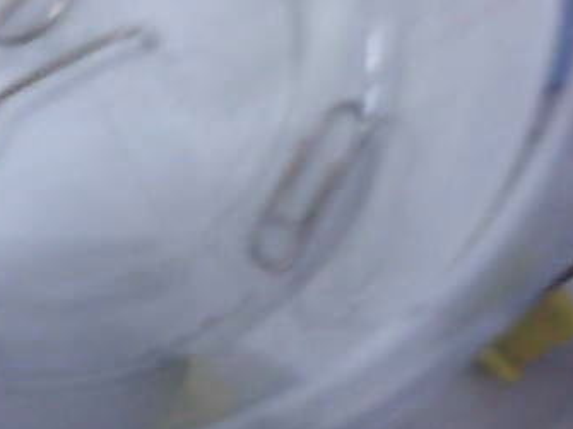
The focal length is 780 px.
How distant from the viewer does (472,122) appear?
0.407 ft

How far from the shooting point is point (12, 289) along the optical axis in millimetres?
104

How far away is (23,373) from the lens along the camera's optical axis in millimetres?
104

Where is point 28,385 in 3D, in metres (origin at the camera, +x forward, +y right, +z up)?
(0.104, -0.035, -0.023)

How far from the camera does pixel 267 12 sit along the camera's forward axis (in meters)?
0.115

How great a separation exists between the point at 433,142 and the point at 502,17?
0.076 ft

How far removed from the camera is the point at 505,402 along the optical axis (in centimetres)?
12.2

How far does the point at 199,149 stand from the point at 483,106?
0.149 feet

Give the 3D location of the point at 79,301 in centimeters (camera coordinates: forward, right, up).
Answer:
(10.6, -2.9, -1.2)

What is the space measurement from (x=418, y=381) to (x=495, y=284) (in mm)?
19

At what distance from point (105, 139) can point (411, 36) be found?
0.050m

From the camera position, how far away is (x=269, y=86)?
11.5cm

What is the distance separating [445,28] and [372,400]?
58mm

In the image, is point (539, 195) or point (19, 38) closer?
point (19, 38)

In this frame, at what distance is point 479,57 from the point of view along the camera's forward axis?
125mm

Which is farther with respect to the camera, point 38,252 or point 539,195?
point 539,195

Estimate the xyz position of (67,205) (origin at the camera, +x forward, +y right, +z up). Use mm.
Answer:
(106, -31, 1)

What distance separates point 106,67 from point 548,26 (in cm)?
7.0

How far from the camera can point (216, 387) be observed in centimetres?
11.1

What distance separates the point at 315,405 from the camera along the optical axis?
114mm
